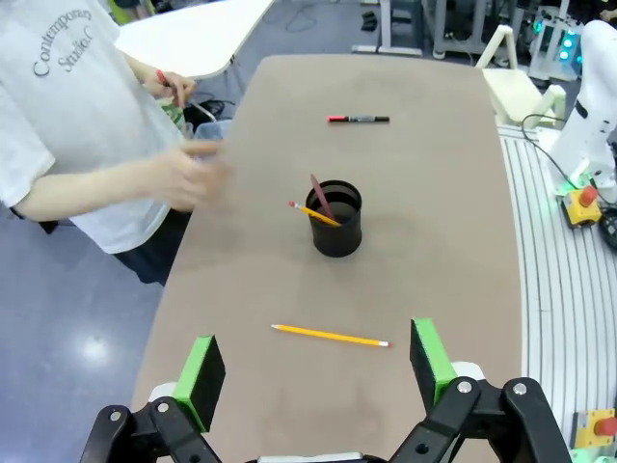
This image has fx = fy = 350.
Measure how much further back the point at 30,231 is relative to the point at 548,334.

The point at 30,231 sits deeper in the scene than the point at 548,334, by 145.0 cm.

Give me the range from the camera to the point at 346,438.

The image puts the point at 346,438 at a depth of 43.3 cm.

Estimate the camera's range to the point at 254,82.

Measured from the camera, the point at 254,82 is 84.1 cm away.

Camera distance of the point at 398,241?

The distance between the lens and the point at 398,241 is 57.2 cm.

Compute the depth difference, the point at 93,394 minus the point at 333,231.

The distance from the camera to the point at 93,394 exceeds that to the point at 333,231 by 90.9 cm.

